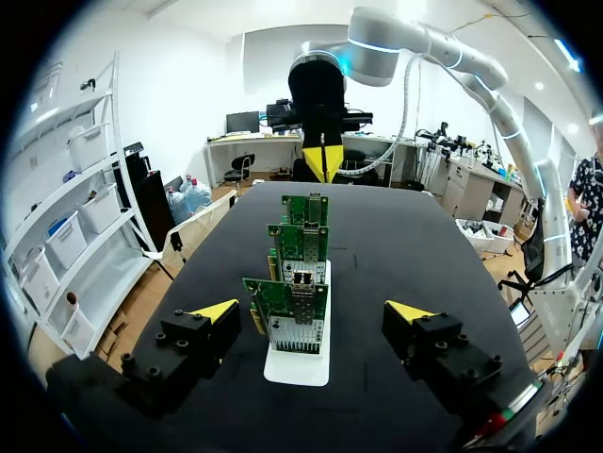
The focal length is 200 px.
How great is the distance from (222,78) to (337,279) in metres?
3.47

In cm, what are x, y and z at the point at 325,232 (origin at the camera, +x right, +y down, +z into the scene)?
(1.5, 0.2, 20.7)

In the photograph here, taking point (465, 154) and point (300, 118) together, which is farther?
point (465, 154)

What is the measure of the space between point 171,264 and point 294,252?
2.740 ft

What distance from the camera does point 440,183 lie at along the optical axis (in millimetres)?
1930

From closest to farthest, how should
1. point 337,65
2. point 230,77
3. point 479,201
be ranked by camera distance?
point 337,65 → point 479,201 → point 230,77

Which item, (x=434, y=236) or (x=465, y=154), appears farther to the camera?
(x=465, y=154)

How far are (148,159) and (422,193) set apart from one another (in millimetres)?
2057

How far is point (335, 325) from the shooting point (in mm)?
265

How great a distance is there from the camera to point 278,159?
3.00 metres

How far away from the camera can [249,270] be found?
1.172 feet

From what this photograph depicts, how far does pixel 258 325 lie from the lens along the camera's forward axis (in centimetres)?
17.7

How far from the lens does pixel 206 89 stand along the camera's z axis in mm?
1992

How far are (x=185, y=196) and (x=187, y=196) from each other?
0.069 ft

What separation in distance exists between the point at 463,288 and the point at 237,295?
1.405ft

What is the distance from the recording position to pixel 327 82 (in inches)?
7.61

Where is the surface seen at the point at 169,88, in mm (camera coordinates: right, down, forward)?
(-1606, -1615, 1358)

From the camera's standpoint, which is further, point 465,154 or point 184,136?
point 184,136

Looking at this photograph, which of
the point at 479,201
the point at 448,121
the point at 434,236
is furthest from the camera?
the point at 448,121

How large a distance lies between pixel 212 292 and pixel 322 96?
1.145ft

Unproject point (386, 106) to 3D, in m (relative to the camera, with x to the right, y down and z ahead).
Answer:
(1.115, -1.831, 2.343)

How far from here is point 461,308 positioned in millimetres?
264

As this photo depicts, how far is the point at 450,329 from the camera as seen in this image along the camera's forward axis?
6.0cm
